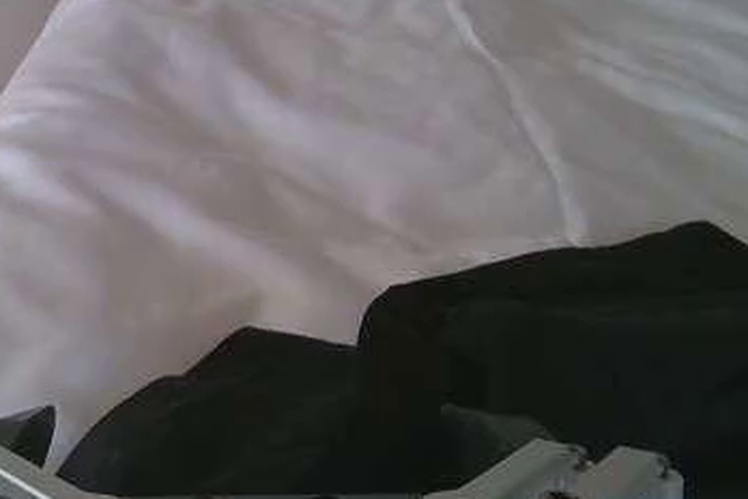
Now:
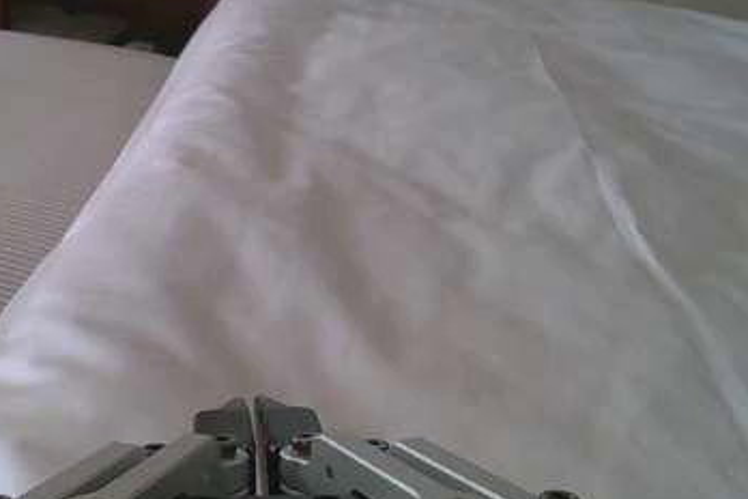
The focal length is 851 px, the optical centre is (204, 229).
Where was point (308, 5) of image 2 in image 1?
out of view
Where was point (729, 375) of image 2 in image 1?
[524, 102]
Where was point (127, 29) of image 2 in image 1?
out of view
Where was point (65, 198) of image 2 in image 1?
out of view
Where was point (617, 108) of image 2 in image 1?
out of view
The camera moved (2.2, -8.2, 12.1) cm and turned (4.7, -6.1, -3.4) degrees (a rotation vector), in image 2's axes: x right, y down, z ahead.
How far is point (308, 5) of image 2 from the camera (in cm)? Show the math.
Match in image 1: out of view, so can't triangulate
Depth ~ 97.0 cm
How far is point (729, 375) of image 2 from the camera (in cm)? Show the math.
Match in image 1: (524, 102)
Lens distortion: small
With the camera's turn undone = (524, 102) rotated by (-4.7, 6.1, 3.4) degrees = (634, 191)
Parallax in y = 191 - 375 = -184 px
Pixels from centre = 191 - 229 = -38 px
Depth = (focal length * move down - pixels from centre * move ahead) / parallax = (851 * (-8.2) - (-38) * 12.1) / (-184) = (-6978.2 - (-459.8)) / (-184) = -6518.4 / (-184) = 35.4 cm
